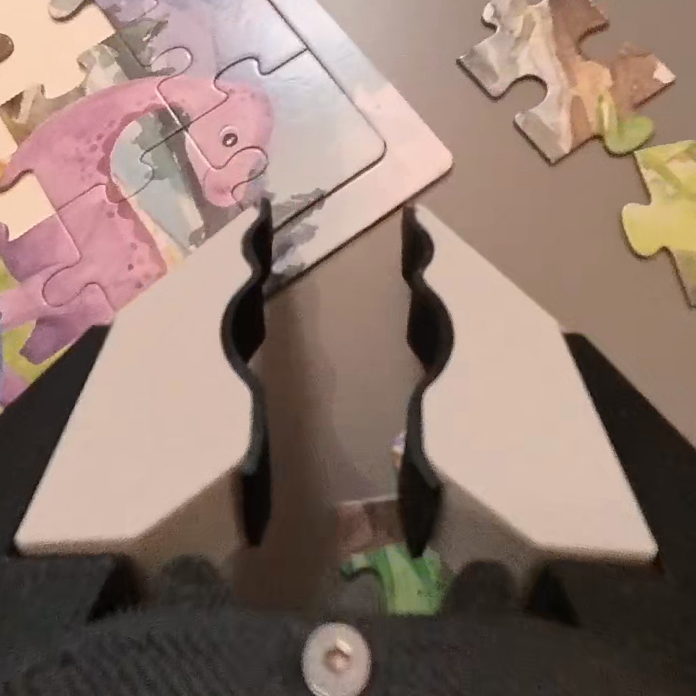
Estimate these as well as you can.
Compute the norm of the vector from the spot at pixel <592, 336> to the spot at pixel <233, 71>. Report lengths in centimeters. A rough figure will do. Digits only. 13
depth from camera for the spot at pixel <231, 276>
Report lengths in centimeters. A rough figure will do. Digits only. 10
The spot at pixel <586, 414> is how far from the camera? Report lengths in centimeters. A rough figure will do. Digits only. 8
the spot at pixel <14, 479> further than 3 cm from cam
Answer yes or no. yes
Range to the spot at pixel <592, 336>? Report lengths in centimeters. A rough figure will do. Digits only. 16
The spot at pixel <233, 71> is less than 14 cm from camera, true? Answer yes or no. no
